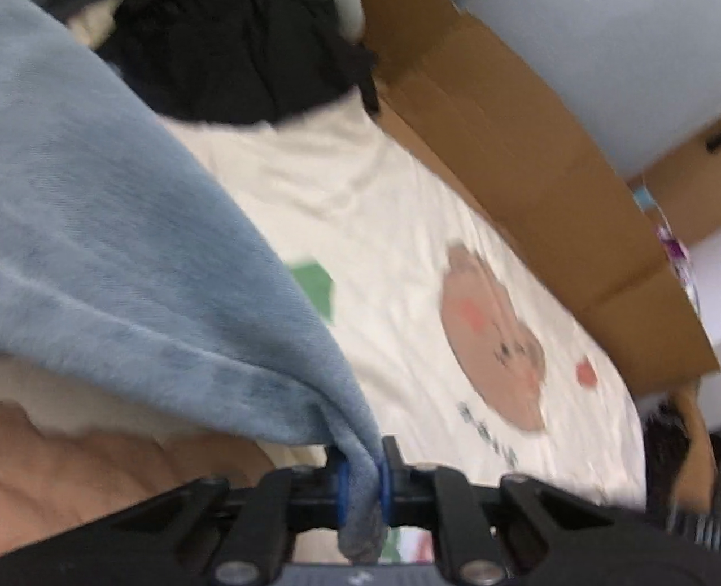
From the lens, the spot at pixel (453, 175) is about 68.2 cm away.
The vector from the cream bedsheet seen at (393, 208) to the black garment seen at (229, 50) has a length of 25.4 cm.
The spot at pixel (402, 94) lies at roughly 65.5 cm from the camera.
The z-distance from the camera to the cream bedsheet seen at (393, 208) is 46.8 cm.
